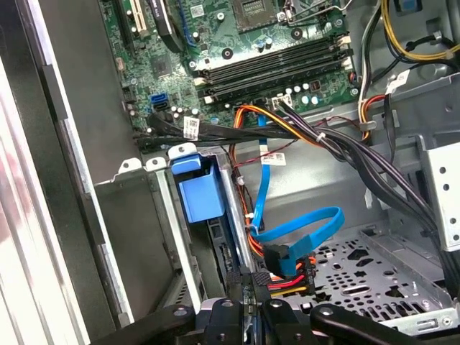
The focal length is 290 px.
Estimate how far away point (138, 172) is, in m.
0.183
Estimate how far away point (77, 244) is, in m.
0.164
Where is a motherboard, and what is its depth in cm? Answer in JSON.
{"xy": [197, 59], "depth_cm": 30.5}
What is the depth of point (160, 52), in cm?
30.6
